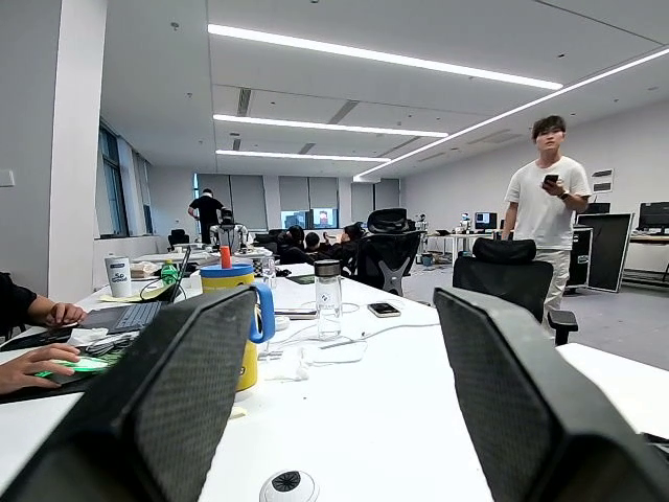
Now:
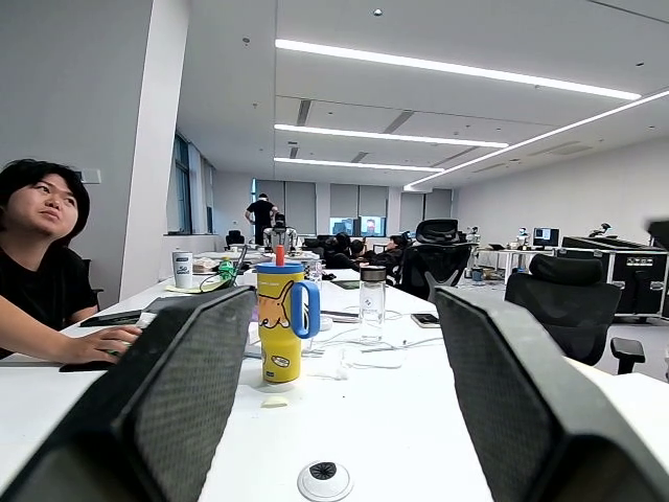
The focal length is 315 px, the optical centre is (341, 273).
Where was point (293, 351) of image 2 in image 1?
[248, 357]
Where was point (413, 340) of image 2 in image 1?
[371, 331]
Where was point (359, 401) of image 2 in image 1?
[320, 400]
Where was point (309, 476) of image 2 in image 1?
[272, 489]
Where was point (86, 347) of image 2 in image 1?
[12, 373]
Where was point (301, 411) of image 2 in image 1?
[261, 420]
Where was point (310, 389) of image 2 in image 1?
[270, 394]
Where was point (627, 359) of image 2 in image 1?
[563, 329]
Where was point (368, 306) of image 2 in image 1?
[324, 302]
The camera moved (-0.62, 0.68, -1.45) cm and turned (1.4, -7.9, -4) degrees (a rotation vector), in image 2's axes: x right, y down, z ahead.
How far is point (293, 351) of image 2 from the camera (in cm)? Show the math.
Match in image 1: (248, 357)
Lens distortion: small
Corrected for the turn = (248, 357) rotated by (-1.4, 7.9, 4) degrees = (287, 357)
Shift in x = 287 - 293 = -6 px, too small to triangulate
Estimated depth ≈ 56.1 cm
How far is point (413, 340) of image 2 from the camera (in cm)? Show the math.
Match in image 1: (371, 331)
Lens distortion: small
Corrected for the turn = (371, 331) rotated by (-1.4, 7.9, 4) degrees = (411, 344)
Shift in y = 344 - 340 = 4 px, too small to triangulate
Estimated depth ≈ 79.2 cm
